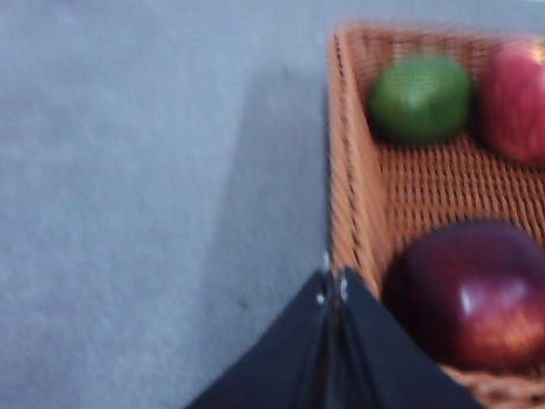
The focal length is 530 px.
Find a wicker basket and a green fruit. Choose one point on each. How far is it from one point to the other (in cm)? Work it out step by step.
Wicker basket: pixel (392, 192), depth ≈ 32.1 cm
Green fruit: pixel (419, 99), depth ≈ 33.1 cm
Difference across the image ≈ 6.0 cm
Depth difference = 33.1 - 32.1 = 1.0 cm
Distance = √(difference across the image² + depth difference²) = √(6.0² + 1.0²) = 6.1 cm
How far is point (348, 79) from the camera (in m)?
0.319
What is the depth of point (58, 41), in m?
0.471
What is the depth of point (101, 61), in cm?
44.9
